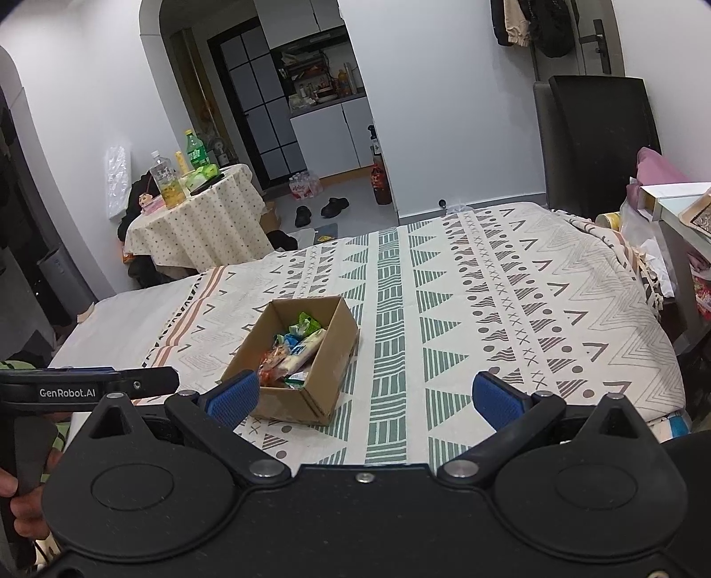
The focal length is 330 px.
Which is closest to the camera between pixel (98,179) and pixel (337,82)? Pixel (98,179)
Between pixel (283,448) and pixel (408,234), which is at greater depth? Pixel (408,234)
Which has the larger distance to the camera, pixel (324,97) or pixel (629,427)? Pixel (324,97)
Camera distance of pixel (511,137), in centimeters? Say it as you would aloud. One hundred fifty-four centimetres
